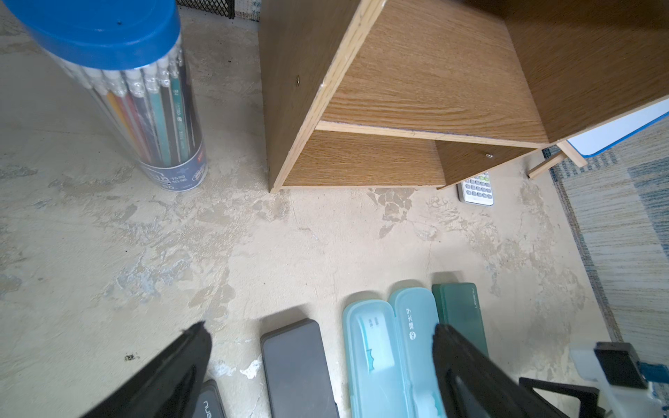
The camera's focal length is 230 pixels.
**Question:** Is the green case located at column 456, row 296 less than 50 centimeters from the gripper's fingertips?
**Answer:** Yep

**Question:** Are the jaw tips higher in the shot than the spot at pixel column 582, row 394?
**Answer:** Yep

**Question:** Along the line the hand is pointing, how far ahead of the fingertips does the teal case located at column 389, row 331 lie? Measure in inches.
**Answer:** 5.7 inches

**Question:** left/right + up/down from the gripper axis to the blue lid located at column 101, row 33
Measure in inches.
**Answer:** 4.0 inches to the left / 4.1 inches up

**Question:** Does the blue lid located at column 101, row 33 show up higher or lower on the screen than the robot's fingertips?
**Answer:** Higher

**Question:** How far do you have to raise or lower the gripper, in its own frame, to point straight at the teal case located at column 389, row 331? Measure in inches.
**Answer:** 7.8 inches down

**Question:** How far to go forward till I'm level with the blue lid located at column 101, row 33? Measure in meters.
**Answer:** 0.066 meters

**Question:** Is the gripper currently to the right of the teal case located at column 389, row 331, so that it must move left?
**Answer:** Nope

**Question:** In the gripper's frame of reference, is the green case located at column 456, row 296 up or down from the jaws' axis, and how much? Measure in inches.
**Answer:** 7.7 inches down

